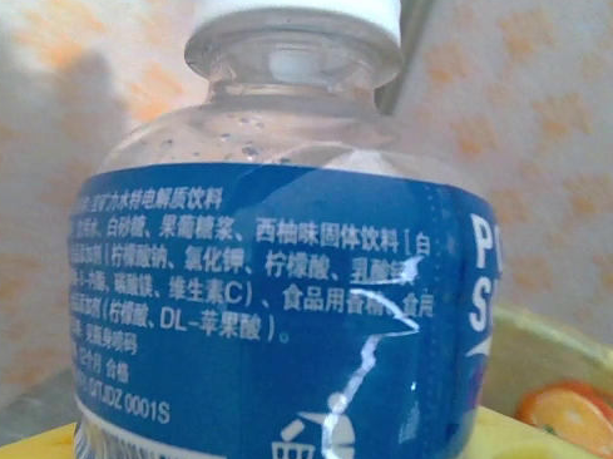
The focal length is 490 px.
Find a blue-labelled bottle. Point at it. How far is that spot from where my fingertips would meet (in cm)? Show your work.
Where the fingertips would meet: pixel (262, 427), depth ≈ 9.4 cm
Blue-labelled bottle: pixel (285, 275), depth ≈ 5.3 cm
Forward = object depth - fingertip depth = 5.3 - 9.4 = -4.1 cm
Right of the fingertips ≈ 0.2 cm
Down from the fingertips ≈ -3.1 cm
Total distance = √(forward² + right² + down²) = √((-4.1)² + 0.2² + (-3.1)²) = 5.1 cm
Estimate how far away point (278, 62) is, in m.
0.077
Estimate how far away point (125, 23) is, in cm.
34.4
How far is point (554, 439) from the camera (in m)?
0.072
